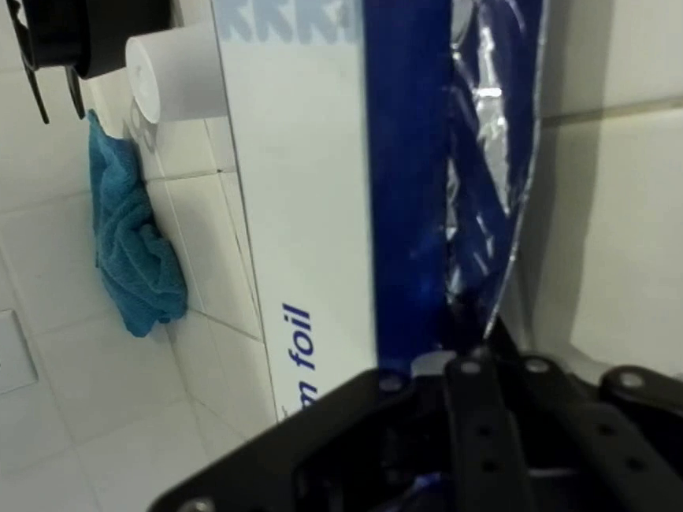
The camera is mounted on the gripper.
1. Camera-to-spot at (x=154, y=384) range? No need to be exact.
Approximately 0.61 m
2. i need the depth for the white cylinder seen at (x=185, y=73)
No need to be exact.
Approximately 0.26 m
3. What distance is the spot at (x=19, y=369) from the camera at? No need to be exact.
Approximately 0.54 m
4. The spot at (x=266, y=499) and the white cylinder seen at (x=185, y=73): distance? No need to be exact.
Approximately 0.22 m
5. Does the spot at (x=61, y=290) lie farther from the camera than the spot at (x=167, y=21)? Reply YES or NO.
YES
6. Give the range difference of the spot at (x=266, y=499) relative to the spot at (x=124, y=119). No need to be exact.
Approximately -0.41 m
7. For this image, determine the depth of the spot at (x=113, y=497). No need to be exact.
Approximately 0.59 m
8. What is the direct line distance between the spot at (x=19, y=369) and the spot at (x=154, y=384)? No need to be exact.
Approximately 0.13 m
